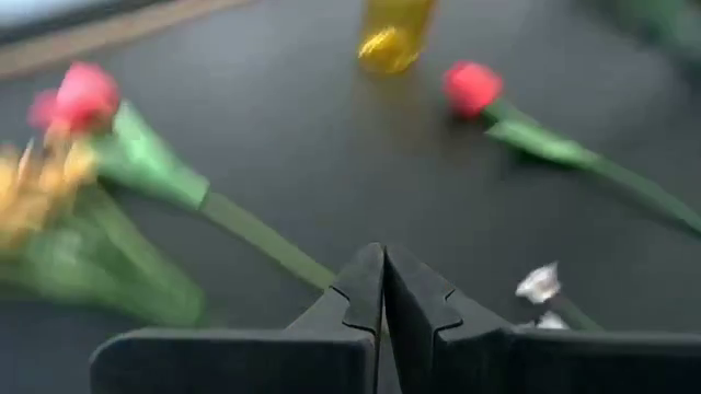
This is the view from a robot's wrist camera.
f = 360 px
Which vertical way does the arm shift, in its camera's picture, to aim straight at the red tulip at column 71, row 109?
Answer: up
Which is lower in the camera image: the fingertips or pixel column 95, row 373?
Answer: pixel column 95, row 373
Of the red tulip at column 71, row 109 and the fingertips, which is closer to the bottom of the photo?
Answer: the fingertips
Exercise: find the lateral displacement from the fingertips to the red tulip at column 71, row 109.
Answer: left: 216 millimetres
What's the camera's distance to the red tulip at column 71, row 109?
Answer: 257 millimetres
